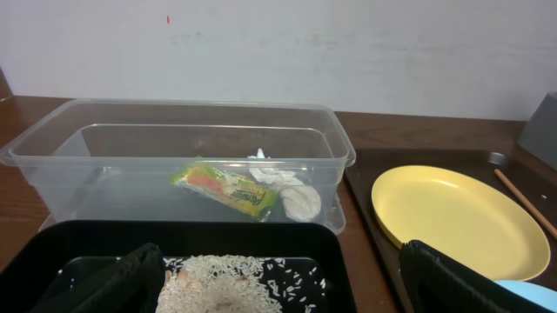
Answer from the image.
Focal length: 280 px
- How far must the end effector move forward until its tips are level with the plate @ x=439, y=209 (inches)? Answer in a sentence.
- The approach depth from the fingertips to the plate @ x=439, y=209 is about 8.7 in.
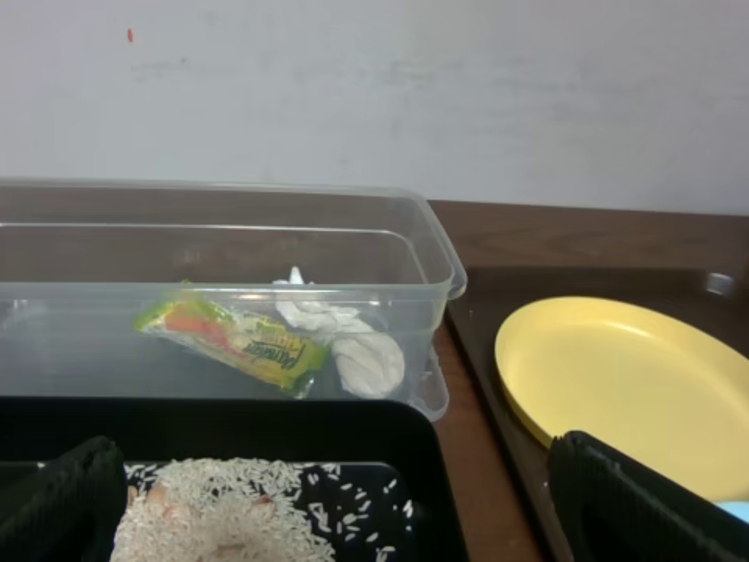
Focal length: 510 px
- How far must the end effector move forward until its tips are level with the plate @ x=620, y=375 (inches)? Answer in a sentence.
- The approach depth from the fingertips to the plate @ x=620, y=375 is about 8.7 in.
